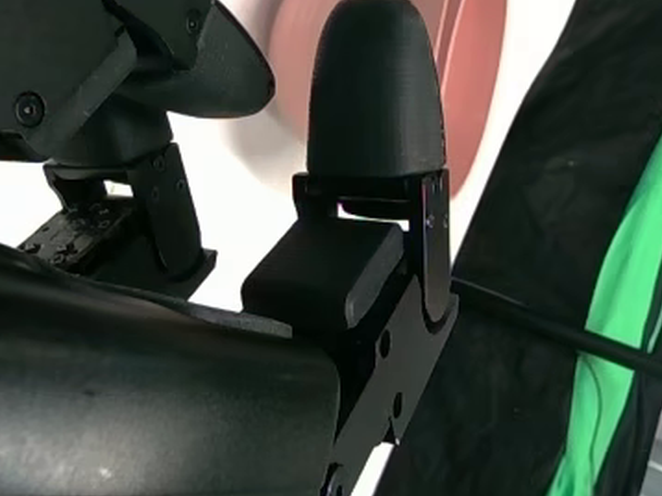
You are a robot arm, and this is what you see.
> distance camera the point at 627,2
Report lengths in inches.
~35.2 in
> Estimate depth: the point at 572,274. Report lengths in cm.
~84.7 cm
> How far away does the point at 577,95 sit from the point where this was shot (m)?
~0.871 m
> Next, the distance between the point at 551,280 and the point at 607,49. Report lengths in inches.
~11.8 in
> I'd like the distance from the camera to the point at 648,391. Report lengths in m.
~1.070 m
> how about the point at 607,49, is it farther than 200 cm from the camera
No
